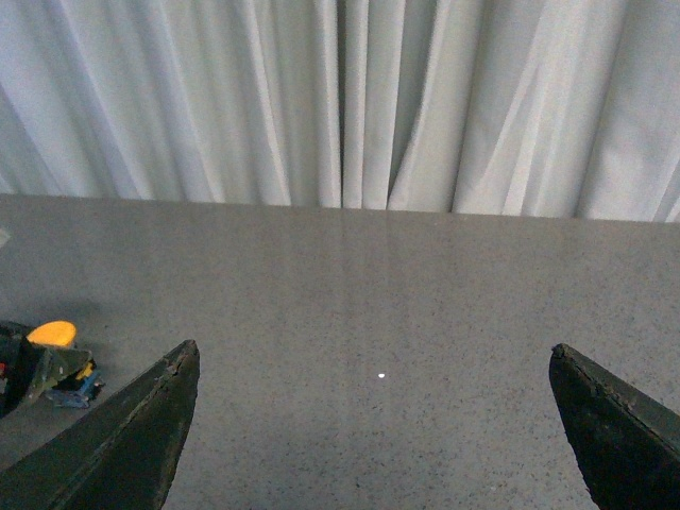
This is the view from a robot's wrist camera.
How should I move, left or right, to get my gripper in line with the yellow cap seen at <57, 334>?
left
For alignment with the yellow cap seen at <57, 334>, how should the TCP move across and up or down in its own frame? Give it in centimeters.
left: 24.0 centimeters, down: 15.5 centimeters
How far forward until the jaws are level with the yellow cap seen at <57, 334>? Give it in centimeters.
19.0 centimeters
